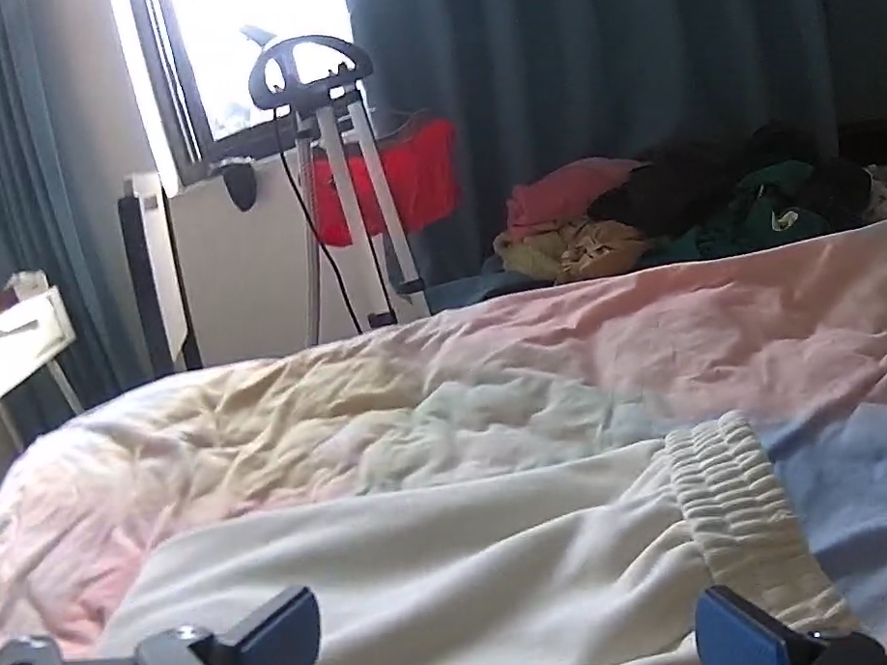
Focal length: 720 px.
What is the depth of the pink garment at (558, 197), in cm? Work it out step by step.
Physical size ≈ 30.9 cm
Edge pixels: (507, 218), (639, 165)
Size in the image = √((639 - 507)² + (218 - 165)²) = 142 px
Distance from the camera = focal length · physical size / size in the image = 720 · 30.9 / 142 = 156.7 cm
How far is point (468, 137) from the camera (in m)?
1.63
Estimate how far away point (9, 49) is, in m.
1.46
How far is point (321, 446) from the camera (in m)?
0.62
